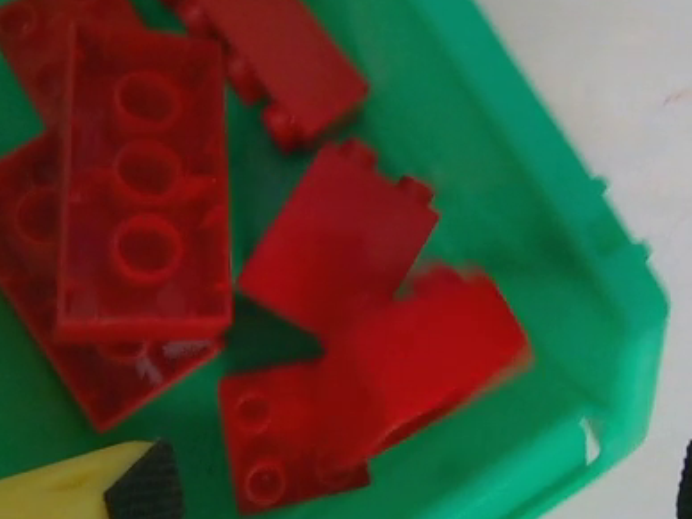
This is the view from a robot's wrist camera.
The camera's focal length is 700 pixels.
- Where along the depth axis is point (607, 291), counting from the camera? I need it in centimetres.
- 11.8 centimetres
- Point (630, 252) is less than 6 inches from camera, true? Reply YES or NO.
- YES
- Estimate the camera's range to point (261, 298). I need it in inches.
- 6.2 inches
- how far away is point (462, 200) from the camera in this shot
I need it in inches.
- 6.1 inches
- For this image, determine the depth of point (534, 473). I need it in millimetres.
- 151 millimetres
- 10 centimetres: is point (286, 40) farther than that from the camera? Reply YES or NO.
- YES
